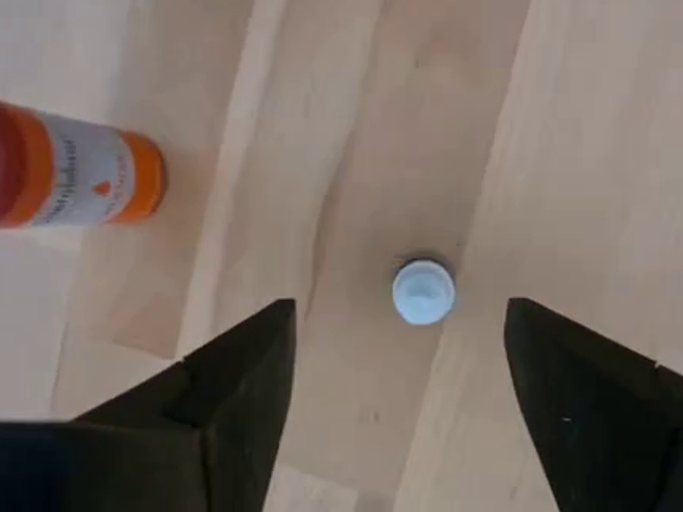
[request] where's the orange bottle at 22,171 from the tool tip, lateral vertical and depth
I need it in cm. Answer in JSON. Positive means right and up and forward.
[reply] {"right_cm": -10.0, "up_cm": 2.4, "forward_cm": 3.5}
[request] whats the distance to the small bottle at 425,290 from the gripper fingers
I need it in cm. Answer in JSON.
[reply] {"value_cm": 4.7}
